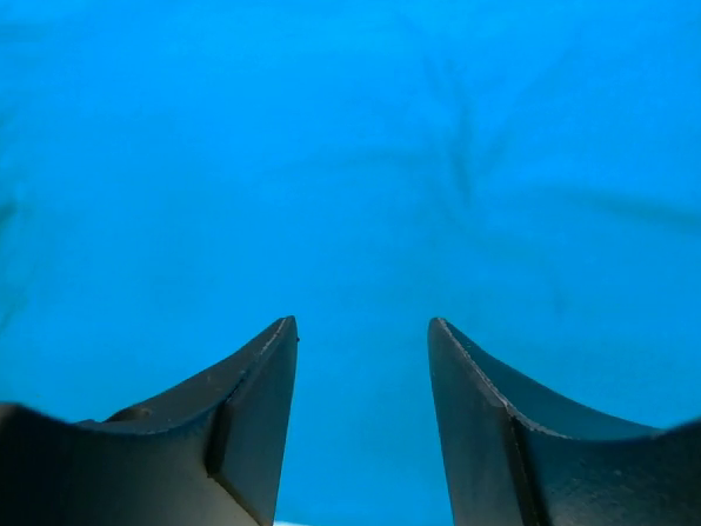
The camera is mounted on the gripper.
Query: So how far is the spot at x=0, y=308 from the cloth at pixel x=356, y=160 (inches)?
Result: 13.4 in
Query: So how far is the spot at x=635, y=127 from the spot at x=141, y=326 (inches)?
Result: 13.9 in
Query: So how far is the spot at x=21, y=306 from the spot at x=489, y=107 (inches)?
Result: 15.9 in
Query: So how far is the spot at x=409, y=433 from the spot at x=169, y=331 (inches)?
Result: 7.4 in
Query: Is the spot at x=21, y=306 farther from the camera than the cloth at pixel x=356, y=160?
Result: yep
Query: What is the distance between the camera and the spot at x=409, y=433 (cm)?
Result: 27.9 cm
